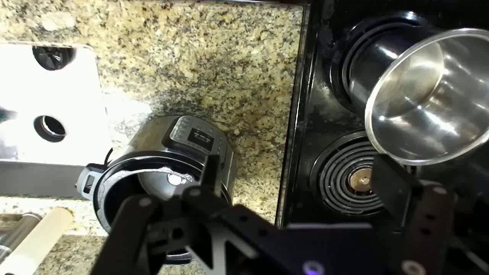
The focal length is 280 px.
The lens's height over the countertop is 548 millimetres.
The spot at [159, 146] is 170 millimetres above the countertop.
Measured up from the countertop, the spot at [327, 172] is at 63 millimetres.
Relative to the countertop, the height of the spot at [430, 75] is 64 millimetres.
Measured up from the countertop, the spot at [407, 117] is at 78 millimetres.
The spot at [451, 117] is 126 millimetres above the countertop.
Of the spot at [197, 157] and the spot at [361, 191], the spot at [361, 191] is lower.
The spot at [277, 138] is 0 millimetres above the countertop.
